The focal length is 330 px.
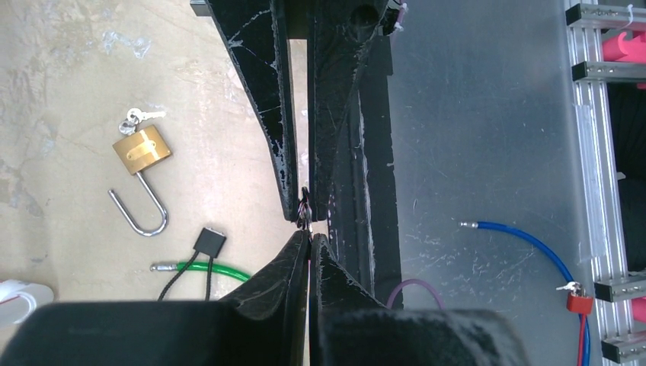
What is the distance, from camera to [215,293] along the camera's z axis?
445 millimetres

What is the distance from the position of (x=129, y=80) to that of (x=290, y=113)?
1.425 ft

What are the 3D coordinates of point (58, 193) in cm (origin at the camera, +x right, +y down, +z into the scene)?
(-33.8, 0.9, 40.5)

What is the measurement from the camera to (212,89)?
0.46 metres

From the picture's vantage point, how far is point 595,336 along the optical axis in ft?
1.97

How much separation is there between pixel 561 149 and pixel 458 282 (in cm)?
32.9

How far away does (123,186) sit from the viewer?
1.393 feet

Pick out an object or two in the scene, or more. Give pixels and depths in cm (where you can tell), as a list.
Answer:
- brass padlock (142, 149): 41.9 cm
- small key ring (139, 116)

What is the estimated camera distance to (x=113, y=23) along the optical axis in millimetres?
434

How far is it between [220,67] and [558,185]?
2.047ft

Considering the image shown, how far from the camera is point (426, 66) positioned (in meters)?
0.55

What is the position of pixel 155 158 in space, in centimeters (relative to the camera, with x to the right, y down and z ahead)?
(-22.5, -3.5, 42.2)

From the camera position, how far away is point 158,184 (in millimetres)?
436

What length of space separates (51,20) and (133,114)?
0.497ft

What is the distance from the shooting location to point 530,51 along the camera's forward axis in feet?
2.00

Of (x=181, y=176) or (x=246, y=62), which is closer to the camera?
(x=246, y=62)

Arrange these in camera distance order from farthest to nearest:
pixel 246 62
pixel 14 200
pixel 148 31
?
1. pixel 148 31
2. pixel 14 200
3. pixel 246 62

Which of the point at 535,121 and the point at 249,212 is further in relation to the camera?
the point at 535,121
